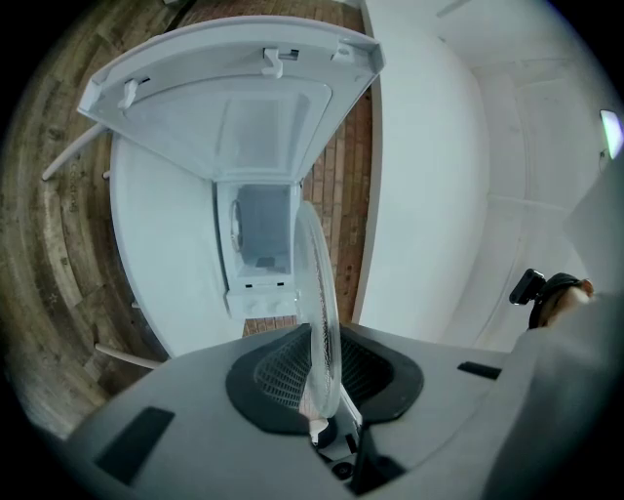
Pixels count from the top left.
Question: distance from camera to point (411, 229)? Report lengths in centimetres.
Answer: About 81.5 centimetres.

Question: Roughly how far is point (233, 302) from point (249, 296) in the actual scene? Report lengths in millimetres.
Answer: About 62 millimetres.

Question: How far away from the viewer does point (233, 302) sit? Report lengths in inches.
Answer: About 17.1 inches.

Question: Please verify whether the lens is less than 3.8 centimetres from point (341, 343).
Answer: No.

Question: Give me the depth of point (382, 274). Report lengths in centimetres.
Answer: About 86.5 centimetres.

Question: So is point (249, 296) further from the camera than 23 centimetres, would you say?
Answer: Yes.

